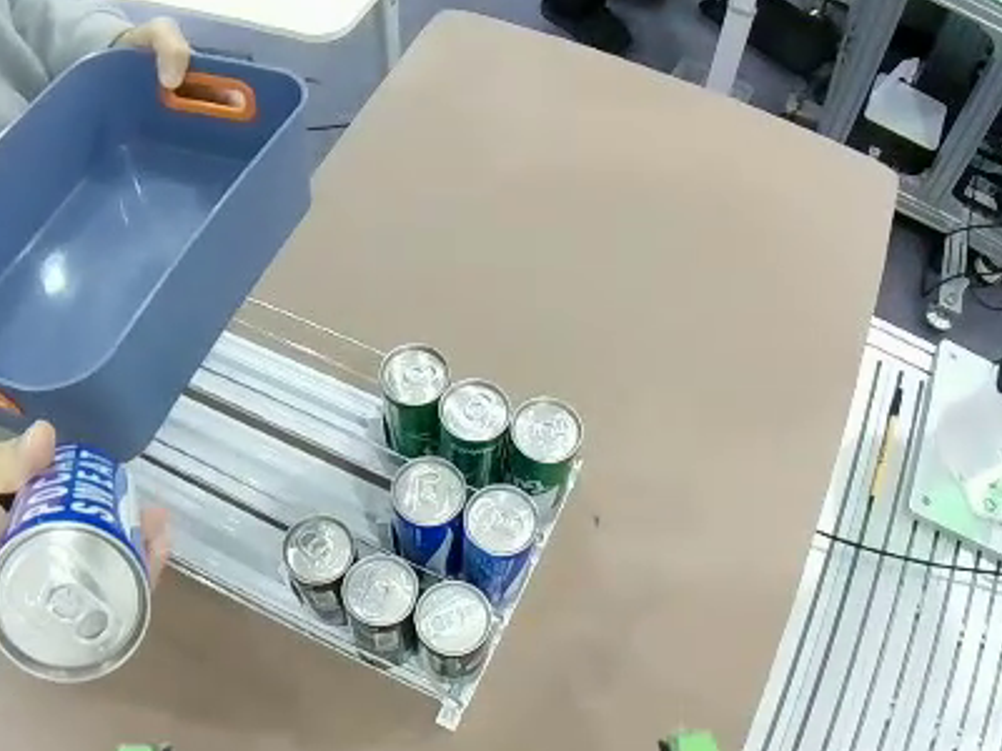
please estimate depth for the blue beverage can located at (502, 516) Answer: 60.4cm
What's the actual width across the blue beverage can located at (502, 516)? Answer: 4.5cm
